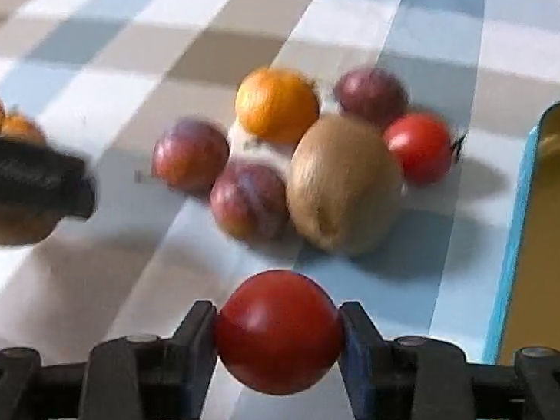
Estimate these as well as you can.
Query: Scanning the image column by column from right to left, which do you reach first, the plum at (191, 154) or the small red tomato at (422, 144)?
Result: the small red tomato
Query: Was the camera aimed too far right to have the small red tomato at (422, 144) centred?
Result: no
Query: Sweeping your gaze from the left side of the picture, which of the kiwi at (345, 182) or the plum would you notice earlier?
Result: the plum
